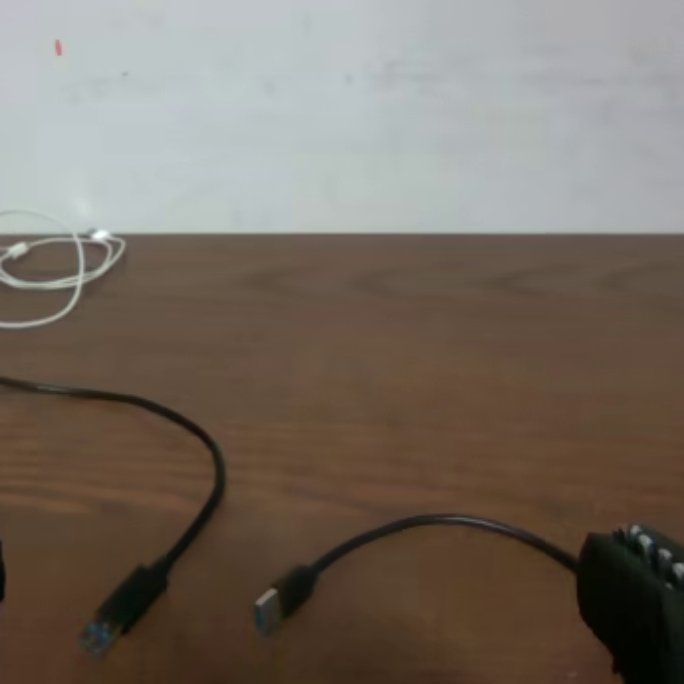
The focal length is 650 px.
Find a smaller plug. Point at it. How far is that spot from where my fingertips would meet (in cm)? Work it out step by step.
Where the fingertips would meet: at (289, 562), depth: about 9.5 cm
Smaller plug: at (288, 591), depth: about 27.1 cm
Ahead = object depth - fingertip depth = 27.1 - 9.5 = 17.6 cm
Right of the fingertips: about -0.2 cm
Down from the fingertips: about 7.5 cm
Straight-line distance = sqrt(ahead^2 + right^2 + down^2) = sqrt(17.6^2 + (-0.2)^2 + 7.5^2) = 19.1 cm
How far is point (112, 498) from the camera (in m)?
0.33
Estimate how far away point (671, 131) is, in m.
0.56
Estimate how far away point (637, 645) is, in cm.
8.6
